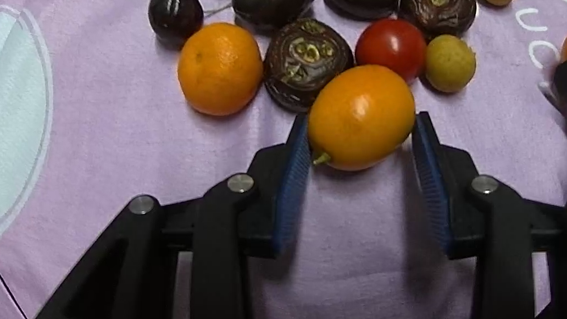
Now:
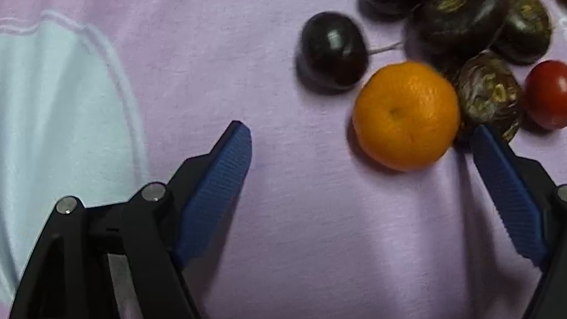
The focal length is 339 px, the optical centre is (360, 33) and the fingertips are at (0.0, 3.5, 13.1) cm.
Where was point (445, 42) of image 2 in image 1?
[253, 8]
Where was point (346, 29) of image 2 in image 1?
out of view
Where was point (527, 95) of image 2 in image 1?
[356, 53]
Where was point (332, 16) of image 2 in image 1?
out of view
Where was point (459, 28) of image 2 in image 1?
out of view
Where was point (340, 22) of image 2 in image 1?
out of view
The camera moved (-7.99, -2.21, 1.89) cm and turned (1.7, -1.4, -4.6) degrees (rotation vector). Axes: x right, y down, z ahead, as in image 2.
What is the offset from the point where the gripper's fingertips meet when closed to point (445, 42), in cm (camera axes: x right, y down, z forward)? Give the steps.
In image 1: (253, 8)
Lens distortion: small
With the camera's turn undone = (253, 8) rotated by (-1.7, 1.4, 4.6) degrees = (264, 10)
Disparity in x = 264 - 445 = -181 px
Pixels from centre = 264 - 360 = -96 px
Depth = (focal length · move right - pixels from centre · move ahead) / disparity = (339 · (-7.99) - (-96) · 1.89) / (-181) = (-2708.61 - (-181.44)) / (-181) = -2527.17 / (-181) = 14.0 cm
Right of the camera = (x - centre x) · depth / focal length = (445 - 360) · 14.0 / 339 = 3.5 cm
Down from the camera = (y - centre y) · depth / focal length = (42 - 33) · 14.0 / 339 = 0.4 cm
From the fingertips = (right, down, depth) - fingertips = (3.5, 0.4, 14.0) - (0.0, 3.5, 13.1) = (3.5, -3.1, 0.9) cm
Between the fingers? no
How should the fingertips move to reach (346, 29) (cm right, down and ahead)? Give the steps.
In image 1: out of view, so can't triangulate
Depth by eye ≈ 12.8 cm
Right of the camera = (x - centre x) · depth / focal length = (346 - 360) · 12.8 / 339 = -0.5 cm
Down from the camera = (y - centre y) · depth / focal length = (29 - 33) · 12.8 / 339 = -0.2 cm
From the fingertips = (right, down, depth) - fingertips = (-0.5, -0.2, 12.8) - (0.0, 3.5, 13.1) = (-0.5, -3.7, -0.3) cm
Between the fingers? no
